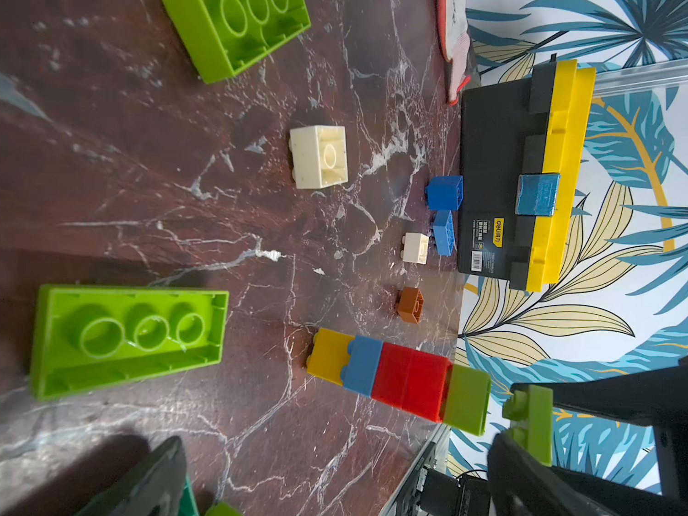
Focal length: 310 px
If you stood beside the camera facing the same way as the lens, which side is the dark green brick at <189, 514> on, right or left? -> Left.
Where should a robot be, right or left of the dark green brick at <189, 514>, to pull it away from the side edge of the picture it's nearest? -> Right.
From the camera's view, which side of the loose lime-green oblong brick at <125, 337>, left or right, is farther from the gripper? -> Left.
